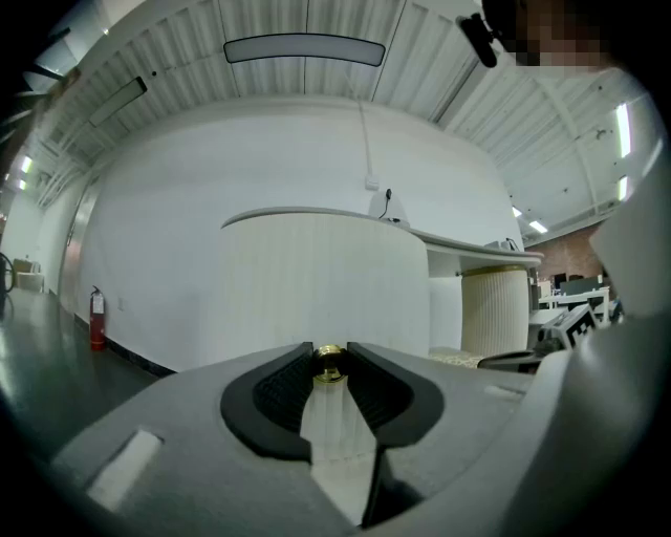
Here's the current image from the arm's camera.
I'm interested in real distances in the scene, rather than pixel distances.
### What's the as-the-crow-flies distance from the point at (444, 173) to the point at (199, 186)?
The actual distance between the point at (444, 173) and the point at (199, 186) is close to 192.1 cm.

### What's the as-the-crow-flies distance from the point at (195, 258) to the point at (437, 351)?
The actual distance between the point at (195, 258) and the point at (437, 351) is close to 125.8 cm.

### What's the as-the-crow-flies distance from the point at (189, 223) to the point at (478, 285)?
The actual distance between the point at (189, 223) and the point at (478, 285) is close to 152.0 cm.

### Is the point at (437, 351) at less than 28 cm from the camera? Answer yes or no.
no

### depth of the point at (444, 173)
The scene depth at the point at (444, 173) is 110.3 cm.

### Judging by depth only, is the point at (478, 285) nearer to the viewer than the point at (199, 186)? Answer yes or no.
yes

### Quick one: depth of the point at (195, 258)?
Relative to the camera, the point at (195, 258) sits at a depth of 74.6 cm.

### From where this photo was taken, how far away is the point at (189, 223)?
From the lens, the point at (189, 223) is about 77.7 cm away.

